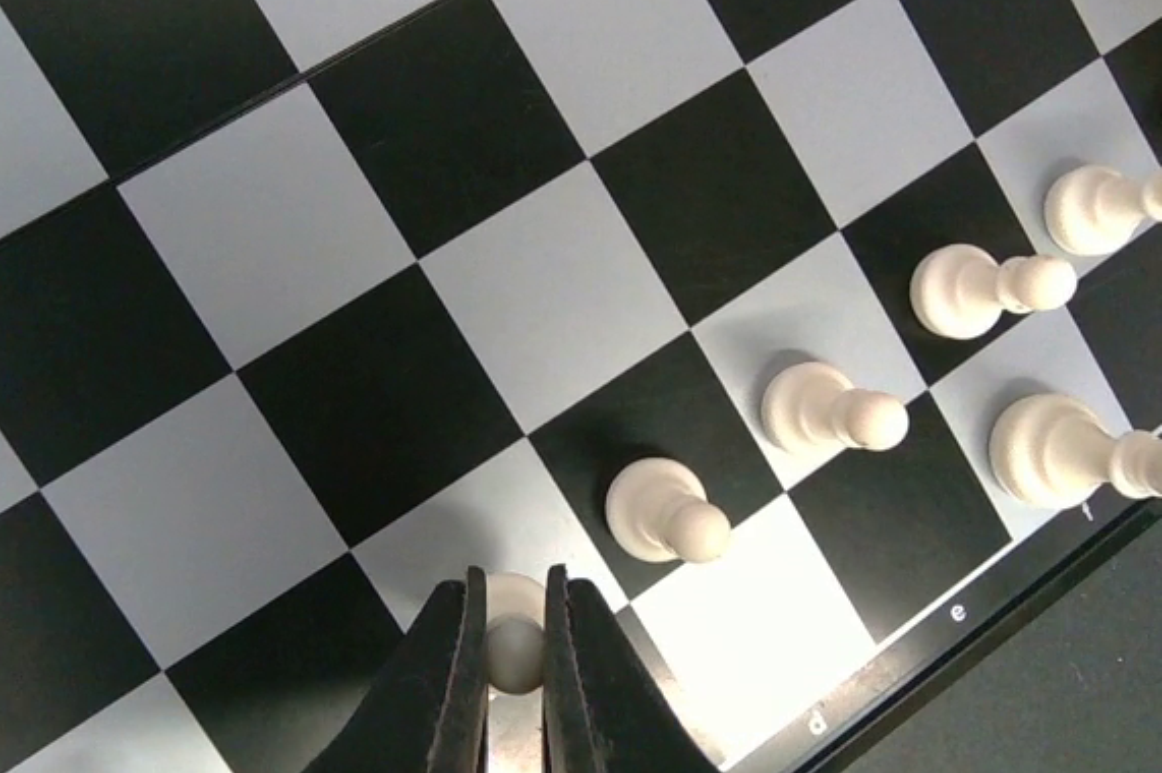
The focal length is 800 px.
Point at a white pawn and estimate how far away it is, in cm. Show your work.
Location: (961, 291)
Endpoints: (910, 291), (1073, 291)
Apparent size = 1073 - 910 = 163 px
Actual size ≈ 2.4 cm
Distance = focal length · actual size / apparent size = 800 · 2.4 / 163 = 11.8 cm
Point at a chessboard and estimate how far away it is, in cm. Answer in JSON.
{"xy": [332, 204], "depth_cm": 11.9}
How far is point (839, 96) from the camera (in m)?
0.13
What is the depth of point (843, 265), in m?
0.13
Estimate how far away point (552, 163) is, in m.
0.12
